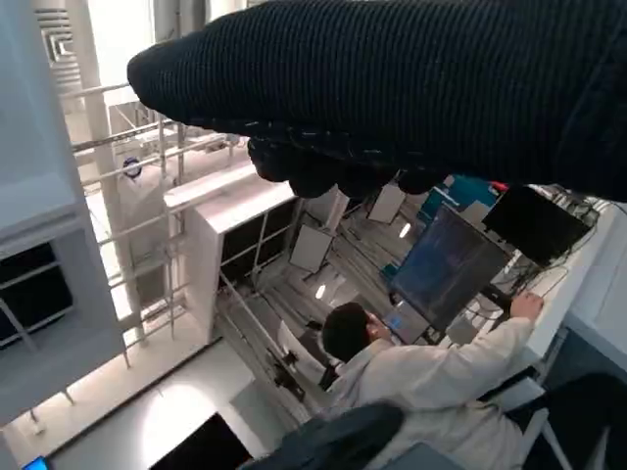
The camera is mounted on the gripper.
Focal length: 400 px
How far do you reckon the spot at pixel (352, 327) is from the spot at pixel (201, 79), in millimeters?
About 1117 mm.
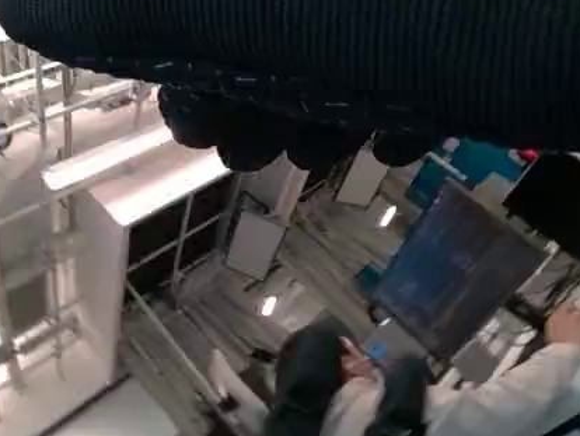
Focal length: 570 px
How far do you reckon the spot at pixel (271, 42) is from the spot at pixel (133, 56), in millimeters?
About 21 mm.
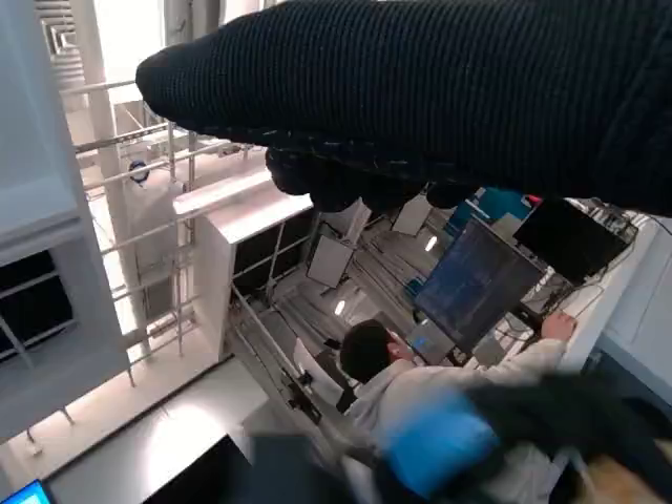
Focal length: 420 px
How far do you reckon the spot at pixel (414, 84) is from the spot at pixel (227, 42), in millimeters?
About 35 mm.
